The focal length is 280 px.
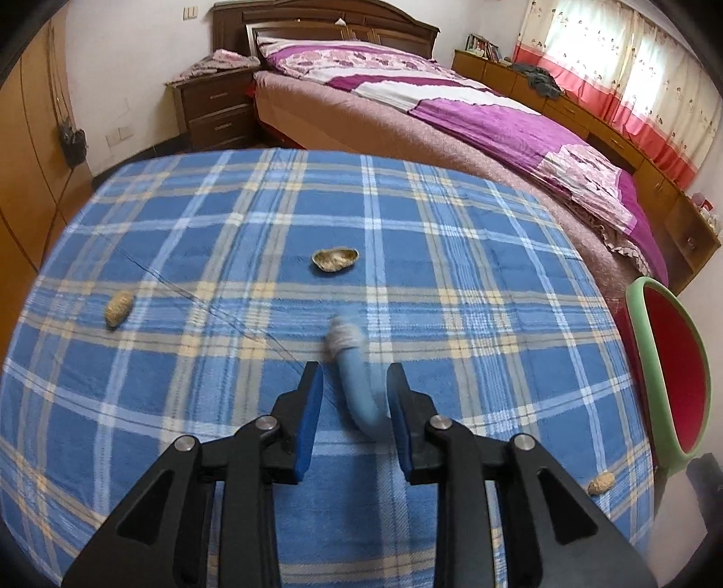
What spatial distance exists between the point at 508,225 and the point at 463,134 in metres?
0.57

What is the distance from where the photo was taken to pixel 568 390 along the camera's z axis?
143 millimetres

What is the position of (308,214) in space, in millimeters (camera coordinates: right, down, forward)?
(-38, -65, 204)

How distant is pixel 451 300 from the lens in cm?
17.3

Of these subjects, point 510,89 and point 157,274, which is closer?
point 157,274

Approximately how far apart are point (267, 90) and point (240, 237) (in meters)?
1.35

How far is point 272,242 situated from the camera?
0.18 m

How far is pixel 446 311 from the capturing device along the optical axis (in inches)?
6.61

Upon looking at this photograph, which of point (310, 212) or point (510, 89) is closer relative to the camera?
point (310, 212)

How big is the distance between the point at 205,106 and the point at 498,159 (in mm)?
1377

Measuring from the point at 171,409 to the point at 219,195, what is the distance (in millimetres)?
178

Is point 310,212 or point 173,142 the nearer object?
point 310,212

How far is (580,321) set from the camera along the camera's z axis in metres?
0.18

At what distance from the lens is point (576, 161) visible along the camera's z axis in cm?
70.2

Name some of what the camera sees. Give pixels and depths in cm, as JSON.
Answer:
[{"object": "blue plaid cloth", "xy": [204, 217], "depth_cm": 18.9}, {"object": "peanut shell", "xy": [335, 259], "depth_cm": 17.4}, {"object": "blue twisted scrap", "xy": [359, 385], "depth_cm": 12.3}]

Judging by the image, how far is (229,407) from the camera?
0.12m

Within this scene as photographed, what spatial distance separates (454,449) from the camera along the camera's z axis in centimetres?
6.6

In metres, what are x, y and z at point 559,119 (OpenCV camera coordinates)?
(1.950, -1.746, 1.728)
